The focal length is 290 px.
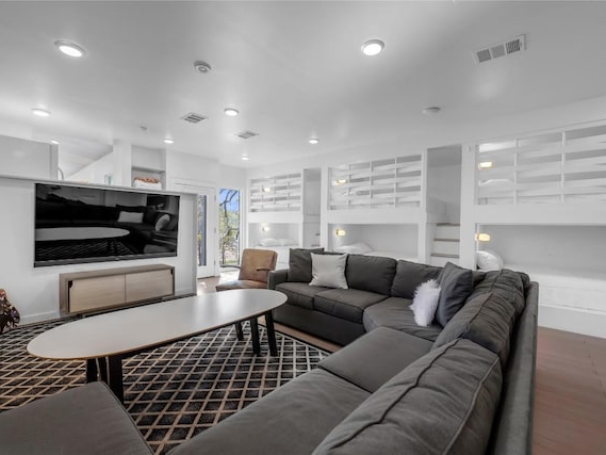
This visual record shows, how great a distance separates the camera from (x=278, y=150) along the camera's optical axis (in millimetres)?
5450

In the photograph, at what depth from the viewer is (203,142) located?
16.4ft

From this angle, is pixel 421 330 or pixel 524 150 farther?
pixel 524 150

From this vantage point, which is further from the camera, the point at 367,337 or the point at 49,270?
the point at 49,270

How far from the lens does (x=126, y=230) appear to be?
4251mm

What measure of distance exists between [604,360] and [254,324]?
3.19 meters

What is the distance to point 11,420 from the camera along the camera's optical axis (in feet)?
3.64

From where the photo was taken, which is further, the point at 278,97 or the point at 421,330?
the point at 278,97

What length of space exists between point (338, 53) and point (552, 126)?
9.13 ft

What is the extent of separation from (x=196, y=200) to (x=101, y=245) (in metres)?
1.54

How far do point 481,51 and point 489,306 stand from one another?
2.10 m

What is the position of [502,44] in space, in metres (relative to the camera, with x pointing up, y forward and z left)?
(1.43, 2.18, -1.55)

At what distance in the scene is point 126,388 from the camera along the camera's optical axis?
2.10 meters

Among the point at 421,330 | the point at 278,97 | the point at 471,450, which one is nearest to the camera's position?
the point at 471,450

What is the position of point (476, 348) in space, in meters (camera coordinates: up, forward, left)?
(-0.41, 0.95, -0.59)

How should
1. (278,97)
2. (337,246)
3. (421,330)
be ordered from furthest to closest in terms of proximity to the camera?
(337,246) → (278,97) → (421,330)

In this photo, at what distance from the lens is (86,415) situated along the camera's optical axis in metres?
1.15

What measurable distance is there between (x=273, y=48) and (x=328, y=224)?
3.49 m

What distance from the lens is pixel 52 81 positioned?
2.95 m

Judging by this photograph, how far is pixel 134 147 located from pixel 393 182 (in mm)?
4630

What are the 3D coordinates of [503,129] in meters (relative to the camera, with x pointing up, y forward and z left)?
(1.25, 3.57, -2.56)

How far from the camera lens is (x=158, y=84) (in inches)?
117

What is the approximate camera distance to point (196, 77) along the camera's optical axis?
279cm
